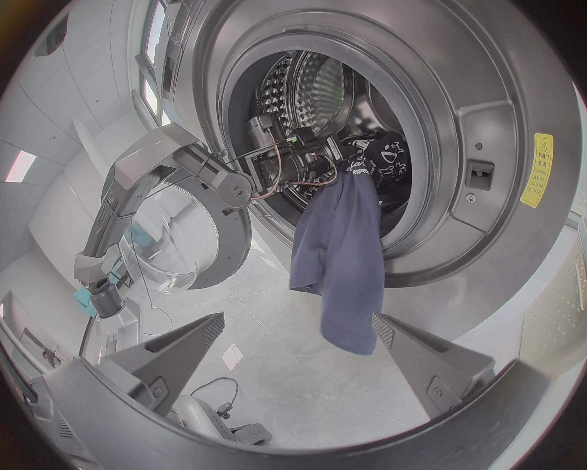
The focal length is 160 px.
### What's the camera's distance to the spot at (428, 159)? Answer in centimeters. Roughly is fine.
9

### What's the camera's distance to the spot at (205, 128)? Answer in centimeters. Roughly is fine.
26

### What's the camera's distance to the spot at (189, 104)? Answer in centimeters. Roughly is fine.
22

